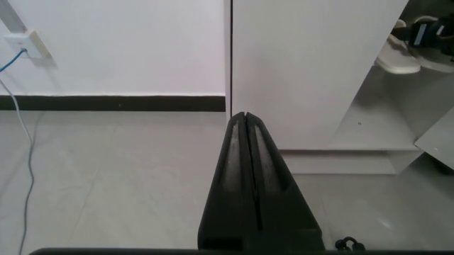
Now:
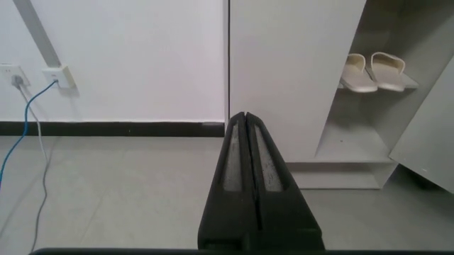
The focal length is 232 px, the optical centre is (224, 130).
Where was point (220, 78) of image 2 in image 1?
[221, 47]
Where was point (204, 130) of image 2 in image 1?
[203, 105]
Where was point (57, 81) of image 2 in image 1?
[25, 51]
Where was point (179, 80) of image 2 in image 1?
[172, 48]
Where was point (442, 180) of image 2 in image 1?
out of view
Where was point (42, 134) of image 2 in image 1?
[21, 109]
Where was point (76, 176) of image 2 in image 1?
[64, 158]
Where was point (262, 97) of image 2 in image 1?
[273, 81]
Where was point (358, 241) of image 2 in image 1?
[368, 233]
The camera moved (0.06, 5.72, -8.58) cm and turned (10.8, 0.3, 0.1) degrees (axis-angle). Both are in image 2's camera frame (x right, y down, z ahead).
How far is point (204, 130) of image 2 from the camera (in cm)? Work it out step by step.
Match in image 1: (203, 105)
Lens distortion: small
With the camera's turn undone = (203, 105) rotated by (-10.8, -0.3, -0.1) degrees = (202, 149)
Parallax in y = 149 - 130 = 19 px
Pixels from centre = 149 - 130 = 19 px
Depth = (focal length * move down - pixels from centre * move ahead) / parallax = (232 * 5.72 - 19 * (-8.58)) / 19 = (1327.04 - (-163.02)) / 19 = 1490.06 / 19 = 78.4 cm
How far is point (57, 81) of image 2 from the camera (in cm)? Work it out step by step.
Match in image 1: (25, 51)
Lens distortion: small
With the camera's turn undone = (25, 51) rotated by (-10.8, -0.3, -0.1) degrees = (32, 97)
Parallax in x = 32 - 57 = -25 px
Pixels from centre = 32 - 224 = -192 px
Depth = (focal length * move right - pixels from centre * move ahead) / parallax = (232 * 0.06 - (-192) * (-8.58)) / (-25) = (13.92 - 1647.36) / (-25) = -1633.44 / (-25) = 65.3 cm
